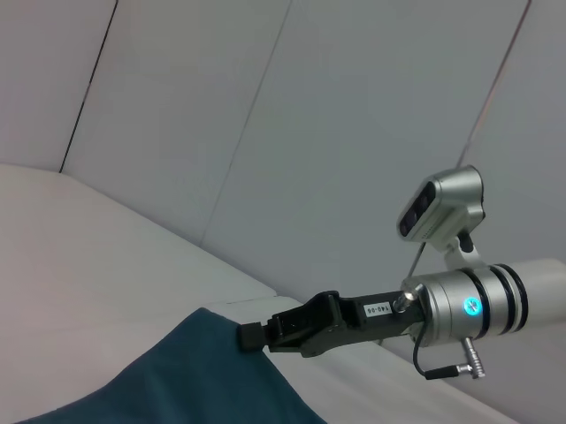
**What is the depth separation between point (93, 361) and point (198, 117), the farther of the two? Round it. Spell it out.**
Twenty-two inches.

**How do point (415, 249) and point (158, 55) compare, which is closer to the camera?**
Point (415, 249).

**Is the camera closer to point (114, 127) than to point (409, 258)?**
No.

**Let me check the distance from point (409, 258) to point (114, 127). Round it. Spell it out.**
Twenty-six inches.

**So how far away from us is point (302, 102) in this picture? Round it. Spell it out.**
Thirty-seven inches.

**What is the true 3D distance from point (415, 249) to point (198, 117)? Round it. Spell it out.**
Nineteen inches.

